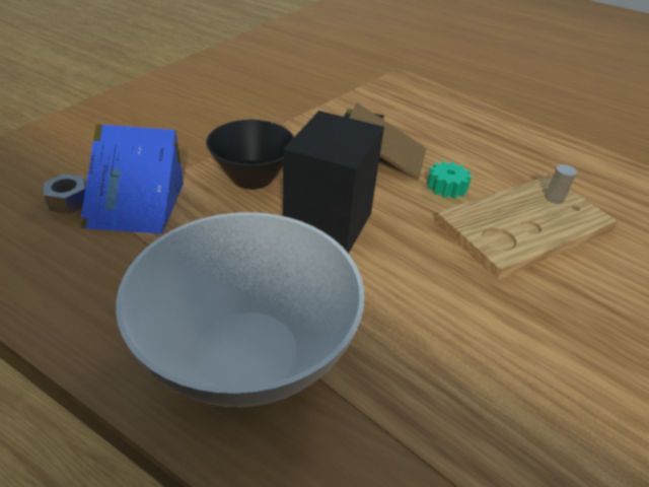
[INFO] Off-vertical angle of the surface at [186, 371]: 42 deg
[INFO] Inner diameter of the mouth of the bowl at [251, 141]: 3.0 inches
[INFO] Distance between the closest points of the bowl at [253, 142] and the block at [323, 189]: 1.0 inches
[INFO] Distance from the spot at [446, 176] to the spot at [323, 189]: 6.2 inches
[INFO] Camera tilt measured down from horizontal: 41 deg
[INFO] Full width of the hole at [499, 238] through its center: 1.1 inches
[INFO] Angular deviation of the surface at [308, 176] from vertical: 0 deg
